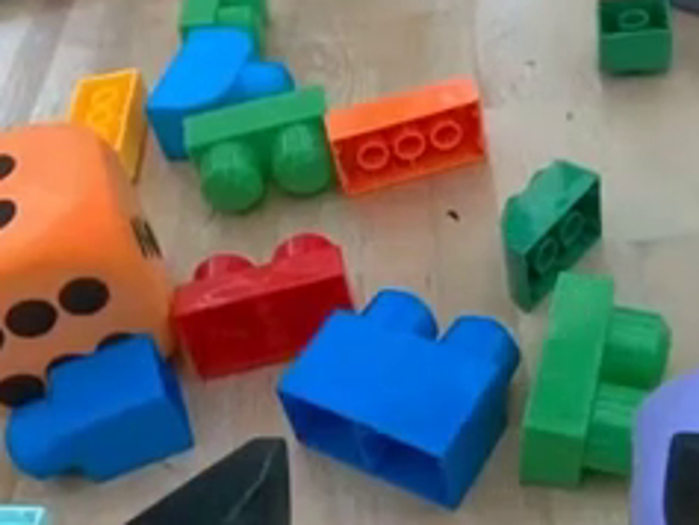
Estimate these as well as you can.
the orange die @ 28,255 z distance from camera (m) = 0.308
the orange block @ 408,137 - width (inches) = 1.4
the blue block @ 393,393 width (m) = 0.069
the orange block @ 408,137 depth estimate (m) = 0.406
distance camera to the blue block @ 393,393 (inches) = 11.8
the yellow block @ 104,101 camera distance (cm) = 46.5
